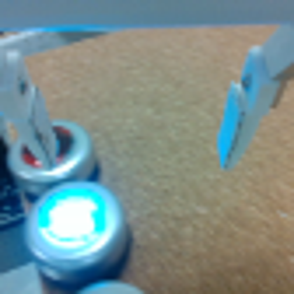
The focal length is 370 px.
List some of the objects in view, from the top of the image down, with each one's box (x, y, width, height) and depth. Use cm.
- silver metal can: [7, 119, 95, 84], 28.8 cm
- silver metal can: [24, 182, 106, 108], 23.5 cm

